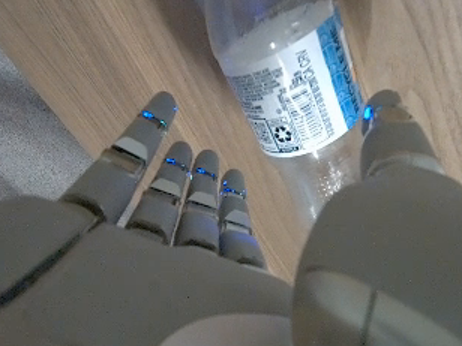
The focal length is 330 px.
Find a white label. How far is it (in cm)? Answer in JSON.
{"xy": [296, 89], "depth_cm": 15.4}
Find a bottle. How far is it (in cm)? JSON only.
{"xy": [273, 23], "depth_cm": 14.4}
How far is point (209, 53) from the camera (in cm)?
24.0
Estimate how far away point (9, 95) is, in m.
0.367
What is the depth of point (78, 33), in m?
0.282
